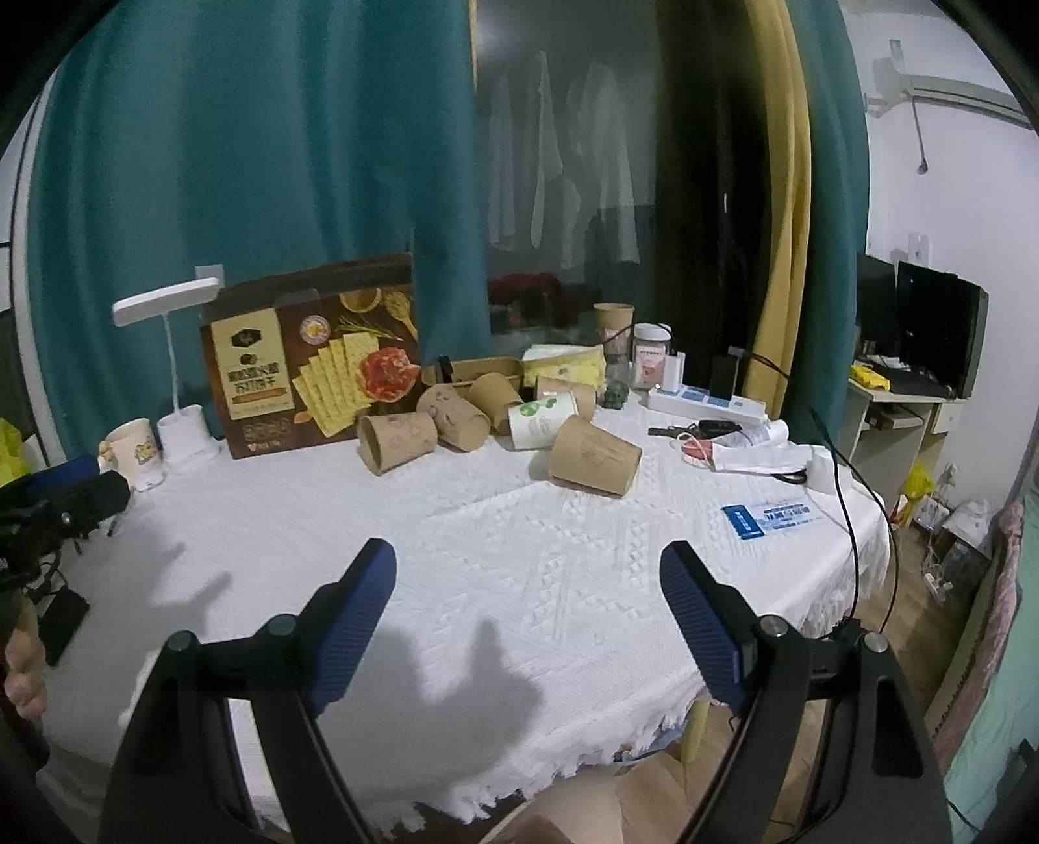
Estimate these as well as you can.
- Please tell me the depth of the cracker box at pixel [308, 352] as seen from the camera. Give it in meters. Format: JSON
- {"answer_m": 0.498}
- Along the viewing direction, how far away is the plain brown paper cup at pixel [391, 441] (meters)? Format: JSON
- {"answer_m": 0.462}
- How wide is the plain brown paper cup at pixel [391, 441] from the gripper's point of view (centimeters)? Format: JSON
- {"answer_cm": 6.4}
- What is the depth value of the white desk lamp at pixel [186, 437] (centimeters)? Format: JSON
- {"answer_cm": 48.6}
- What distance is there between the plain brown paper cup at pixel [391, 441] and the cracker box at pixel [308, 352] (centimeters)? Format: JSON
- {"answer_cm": 19.5}
